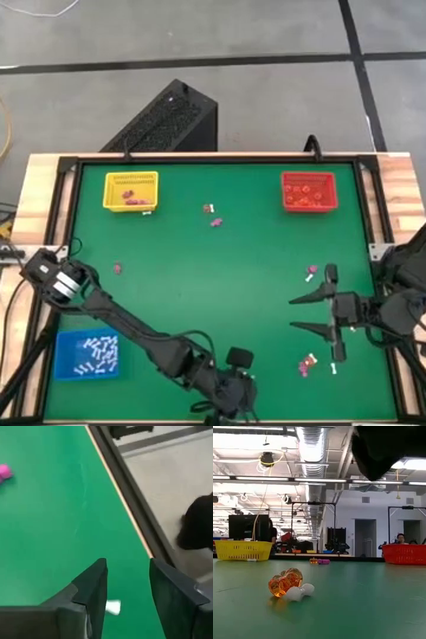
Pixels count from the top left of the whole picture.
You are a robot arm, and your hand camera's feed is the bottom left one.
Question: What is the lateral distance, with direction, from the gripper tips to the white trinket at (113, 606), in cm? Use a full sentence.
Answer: The arm's lateral step to align the jaws with the white trinket at (113, 606) is 0.8 centimetres left.

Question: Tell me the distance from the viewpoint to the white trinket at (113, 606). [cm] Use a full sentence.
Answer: From the lens, the white trinket at (113, 606) is about 15.2 centimetres away.

